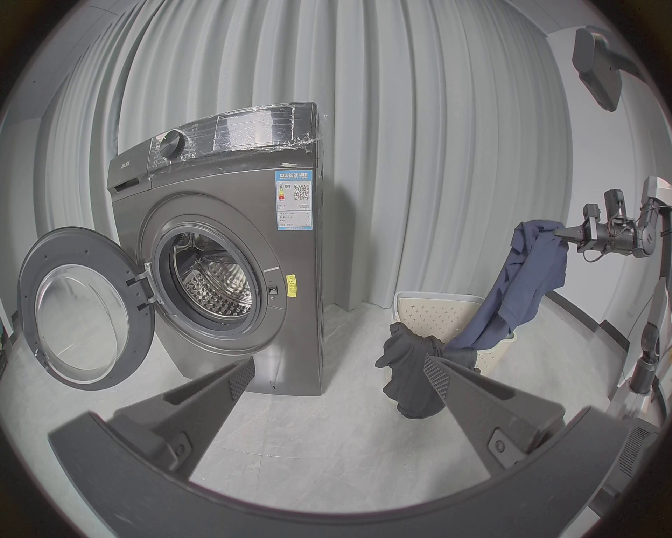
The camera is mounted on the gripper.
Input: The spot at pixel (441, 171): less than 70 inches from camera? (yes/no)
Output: Yes
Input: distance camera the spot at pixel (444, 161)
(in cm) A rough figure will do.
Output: 78 centimetres, roughly.
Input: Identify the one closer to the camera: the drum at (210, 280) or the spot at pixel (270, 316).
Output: The nearer one is the spot at pixel (270, 316).
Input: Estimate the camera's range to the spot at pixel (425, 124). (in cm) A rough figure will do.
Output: The depth is 71 centimetres.
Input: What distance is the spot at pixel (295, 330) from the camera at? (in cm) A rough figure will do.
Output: Looks like 43 centimetres.
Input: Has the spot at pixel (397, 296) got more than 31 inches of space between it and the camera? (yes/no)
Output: No
